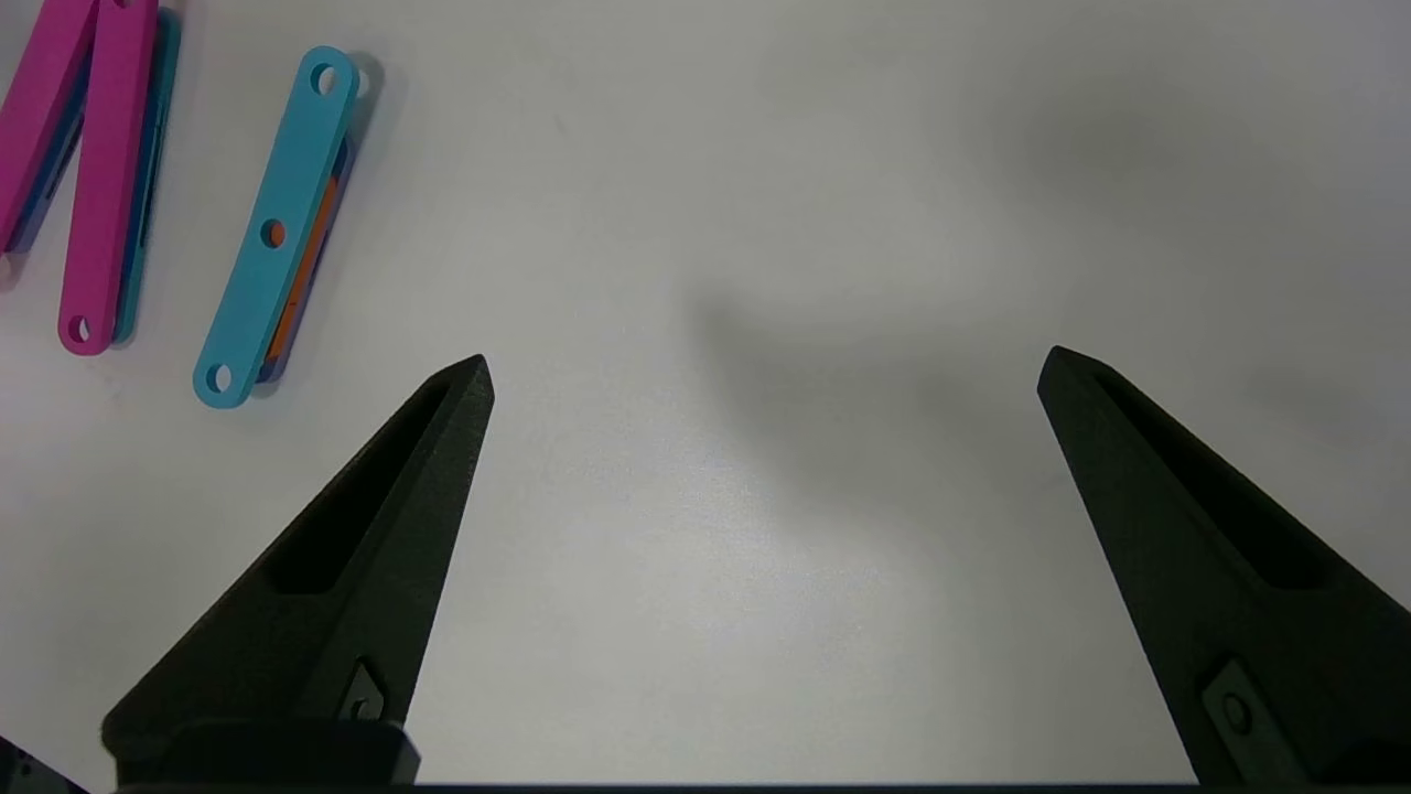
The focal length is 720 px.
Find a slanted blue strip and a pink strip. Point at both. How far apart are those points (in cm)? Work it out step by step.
Slanted blue strip: pixel (311, 133), depth ≈ 21.9 cm
Pink strip: pixel (95, 238), depth ≈ 23.9 cm
Offset across the image ≈ 8.8 cm
Depth offset = 23.9 - 21.9 = 2.0 cm
Distance = √(offset across the image² + depth offset²) = √(8.8² + 2.0²) = 9.0 cm
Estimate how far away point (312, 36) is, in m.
0.23
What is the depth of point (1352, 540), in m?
0.17
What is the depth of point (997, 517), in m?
0.19
